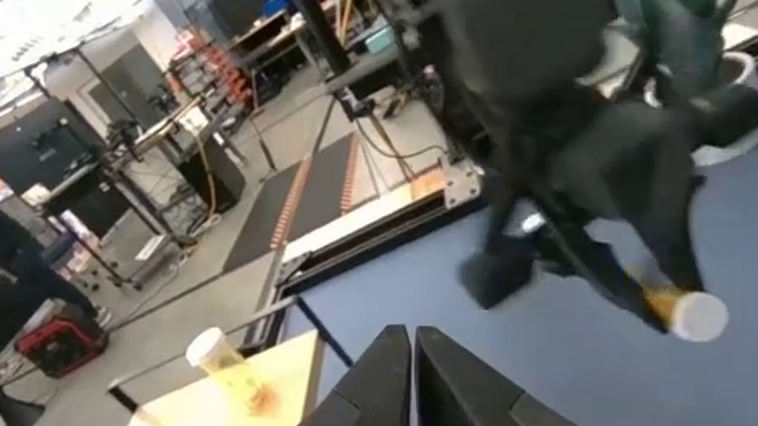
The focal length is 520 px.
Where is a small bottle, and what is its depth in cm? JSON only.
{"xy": [210, 354], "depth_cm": 34.0}
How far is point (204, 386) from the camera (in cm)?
42.7
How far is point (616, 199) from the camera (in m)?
0.25
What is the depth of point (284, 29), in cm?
476.3
